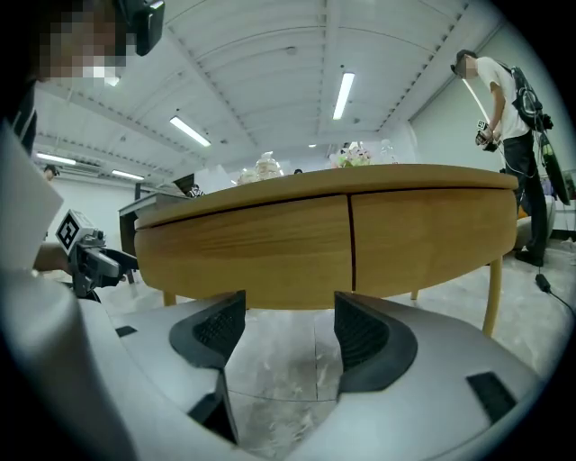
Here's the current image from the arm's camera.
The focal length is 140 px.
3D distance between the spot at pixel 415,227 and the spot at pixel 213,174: 539.8 cm.
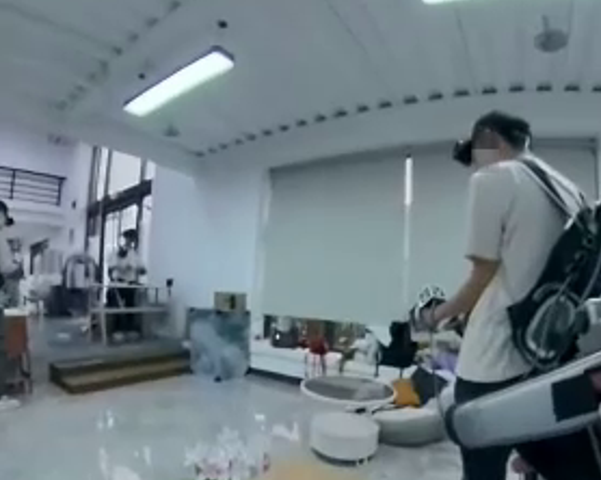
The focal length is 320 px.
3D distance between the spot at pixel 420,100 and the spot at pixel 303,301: 239.6 cm.
